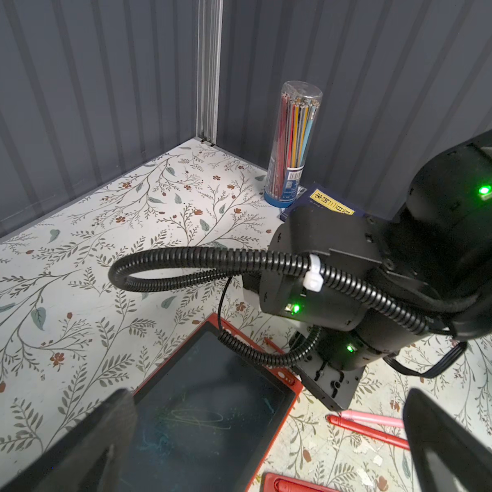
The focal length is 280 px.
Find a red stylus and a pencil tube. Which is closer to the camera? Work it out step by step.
Red stylus: pixel (372, 433), depth ≈ 30.6 cm
Pencil tube: pixel (301, 96), depth ≈ 43.8 cm
Comparison: 30.6 < 43.8
Closer: red stylus
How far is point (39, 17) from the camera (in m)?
0.35
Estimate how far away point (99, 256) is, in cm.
39.9
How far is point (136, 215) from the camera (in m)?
0.47
